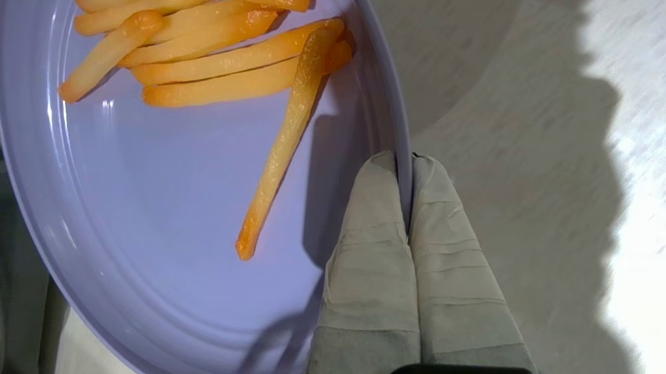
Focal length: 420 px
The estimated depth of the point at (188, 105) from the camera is 18.7 cm.
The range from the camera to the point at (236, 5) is 16.4 cm.
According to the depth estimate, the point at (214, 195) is 19.8 cm from the camera.
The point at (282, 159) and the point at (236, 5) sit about 6.3 cm from each other.
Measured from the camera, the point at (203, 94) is 18.0 cm away.
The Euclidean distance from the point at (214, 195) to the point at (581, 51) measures 19.3 cm.
